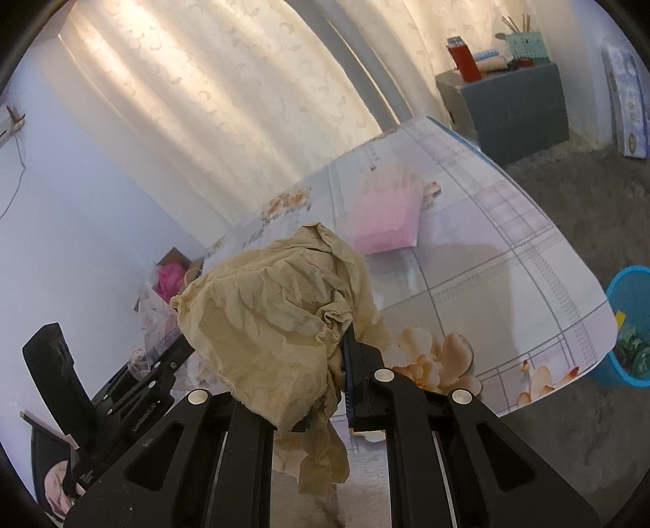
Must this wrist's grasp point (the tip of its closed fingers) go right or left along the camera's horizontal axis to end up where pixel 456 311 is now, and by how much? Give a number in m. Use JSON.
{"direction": "right", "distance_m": 0.107}

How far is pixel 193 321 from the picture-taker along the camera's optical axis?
8.7 cm

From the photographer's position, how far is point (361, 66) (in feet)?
2.359

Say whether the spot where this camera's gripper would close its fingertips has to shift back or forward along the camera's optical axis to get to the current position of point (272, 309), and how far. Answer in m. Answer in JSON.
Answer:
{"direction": "back", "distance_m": 0.037}

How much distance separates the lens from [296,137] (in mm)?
960

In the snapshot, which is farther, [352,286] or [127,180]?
[127,180]

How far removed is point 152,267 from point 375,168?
1.447m

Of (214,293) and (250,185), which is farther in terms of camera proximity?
(250,185)

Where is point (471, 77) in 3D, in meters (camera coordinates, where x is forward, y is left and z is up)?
(0.581, -0.486, 0.665)

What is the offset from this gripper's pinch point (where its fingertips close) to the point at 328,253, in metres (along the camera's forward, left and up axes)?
(-0.014, 0.003, 0.043)

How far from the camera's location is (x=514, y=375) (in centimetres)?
13.7

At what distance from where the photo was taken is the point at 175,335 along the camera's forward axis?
0.188m

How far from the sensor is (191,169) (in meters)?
1.065

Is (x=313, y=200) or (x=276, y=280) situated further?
(x=313, y=200)

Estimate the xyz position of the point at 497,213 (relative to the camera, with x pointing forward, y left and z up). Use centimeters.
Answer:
(22.6, -18.0, 6.0)

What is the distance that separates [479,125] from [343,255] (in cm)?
91.9

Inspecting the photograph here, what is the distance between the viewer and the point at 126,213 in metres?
0.993

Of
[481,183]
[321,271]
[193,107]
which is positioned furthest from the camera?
[193,107]

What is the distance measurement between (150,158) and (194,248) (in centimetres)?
55.4

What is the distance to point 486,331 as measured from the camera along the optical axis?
17.2cm

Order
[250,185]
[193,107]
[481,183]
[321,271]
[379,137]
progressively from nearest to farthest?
[321,271], [481,183], [379,137], [193,107], [250,185]

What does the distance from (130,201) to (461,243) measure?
1421 mm

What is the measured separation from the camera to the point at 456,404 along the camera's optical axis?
0.062 meters

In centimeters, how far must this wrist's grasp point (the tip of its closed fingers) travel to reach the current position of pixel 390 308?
12.9

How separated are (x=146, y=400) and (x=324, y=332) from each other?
13.7 centimetres

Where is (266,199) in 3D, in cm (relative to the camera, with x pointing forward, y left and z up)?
(121.8, 33.6, 35.1)

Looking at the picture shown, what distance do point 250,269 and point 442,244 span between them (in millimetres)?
214
